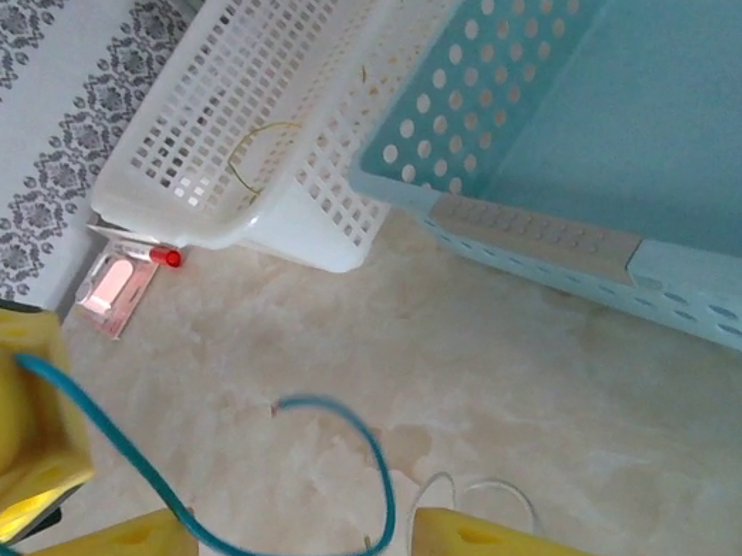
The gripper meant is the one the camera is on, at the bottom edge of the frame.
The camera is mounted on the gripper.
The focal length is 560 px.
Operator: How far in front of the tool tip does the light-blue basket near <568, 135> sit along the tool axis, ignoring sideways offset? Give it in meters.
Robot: 0.235 m
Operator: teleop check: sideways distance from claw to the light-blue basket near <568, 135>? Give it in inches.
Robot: 5.5 in right
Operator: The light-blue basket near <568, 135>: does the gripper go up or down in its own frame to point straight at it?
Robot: up
